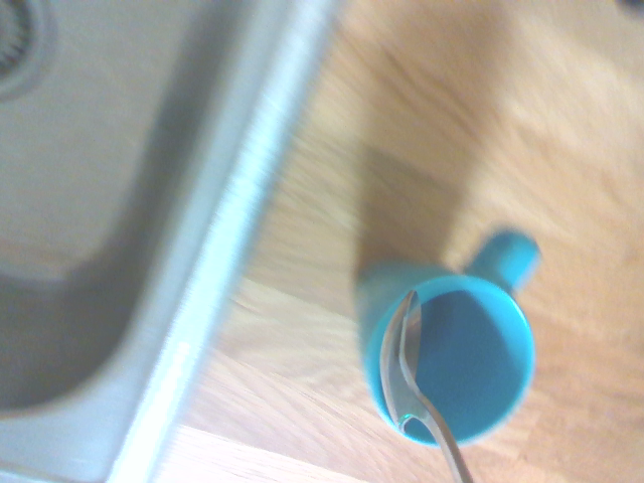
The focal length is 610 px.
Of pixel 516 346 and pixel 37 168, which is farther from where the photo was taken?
pixel 37 168

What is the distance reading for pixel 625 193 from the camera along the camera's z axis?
1.266ft

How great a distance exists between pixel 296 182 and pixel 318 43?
76mm

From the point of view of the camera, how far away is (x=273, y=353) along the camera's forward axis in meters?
0.372

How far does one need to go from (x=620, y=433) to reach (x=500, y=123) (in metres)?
0.246

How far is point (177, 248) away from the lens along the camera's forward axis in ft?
1.111

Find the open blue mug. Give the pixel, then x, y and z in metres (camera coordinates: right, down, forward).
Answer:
(474, 358), at (0.081, 0.066, 0.330)

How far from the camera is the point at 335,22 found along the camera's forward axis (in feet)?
1.072

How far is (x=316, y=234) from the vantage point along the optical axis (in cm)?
35.7

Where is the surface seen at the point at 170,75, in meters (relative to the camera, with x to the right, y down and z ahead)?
(-0.115, -0.121, 0.464)

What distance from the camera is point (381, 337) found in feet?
0.898

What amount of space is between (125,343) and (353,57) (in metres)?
0.204

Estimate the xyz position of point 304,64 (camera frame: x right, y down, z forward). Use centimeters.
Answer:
(-1.0, -9.0, 32.1)

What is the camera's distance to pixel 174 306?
34.3 cm

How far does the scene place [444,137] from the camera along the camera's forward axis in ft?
1.162

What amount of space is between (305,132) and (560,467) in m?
0.300

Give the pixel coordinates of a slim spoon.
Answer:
[405, 390]
